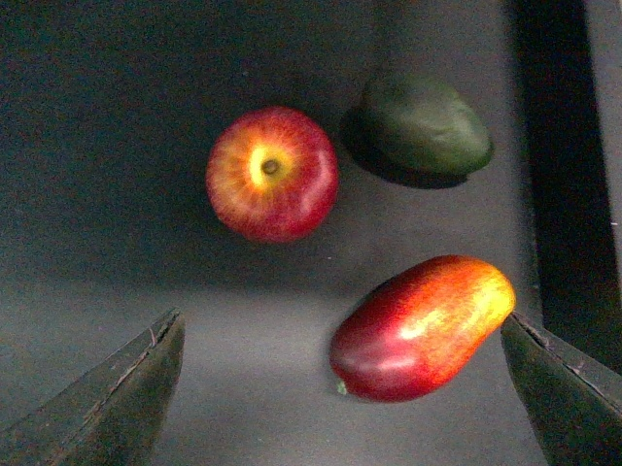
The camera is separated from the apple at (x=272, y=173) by twenty centimetres.
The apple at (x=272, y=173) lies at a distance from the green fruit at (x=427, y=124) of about ten centimetres.
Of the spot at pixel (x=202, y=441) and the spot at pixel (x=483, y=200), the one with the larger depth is the spot at pixel (x=483, y=200).
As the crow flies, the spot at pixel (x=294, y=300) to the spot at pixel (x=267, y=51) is eighteen centimetres.
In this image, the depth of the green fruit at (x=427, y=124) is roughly twenty-four centimetres.
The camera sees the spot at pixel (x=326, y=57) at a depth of twenty-nine centimetres.
